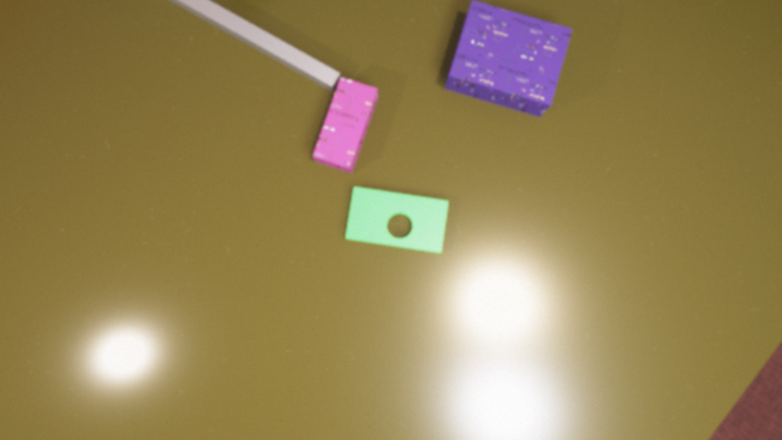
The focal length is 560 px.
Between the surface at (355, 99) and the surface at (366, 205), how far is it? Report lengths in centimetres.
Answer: 11.3
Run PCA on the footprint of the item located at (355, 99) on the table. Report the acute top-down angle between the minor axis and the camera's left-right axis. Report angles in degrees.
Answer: 16
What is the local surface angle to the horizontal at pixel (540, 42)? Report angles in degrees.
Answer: 0
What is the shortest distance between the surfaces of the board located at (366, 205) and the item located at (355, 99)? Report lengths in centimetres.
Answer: 1.7
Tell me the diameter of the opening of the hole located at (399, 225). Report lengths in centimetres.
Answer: 2.8
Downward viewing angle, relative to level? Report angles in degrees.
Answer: 84
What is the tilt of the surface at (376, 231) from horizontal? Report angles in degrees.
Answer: 0
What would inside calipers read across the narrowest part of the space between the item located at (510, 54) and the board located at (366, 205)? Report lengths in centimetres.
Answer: 12.2
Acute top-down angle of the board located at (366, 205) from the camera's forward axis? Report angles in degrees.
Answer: 84
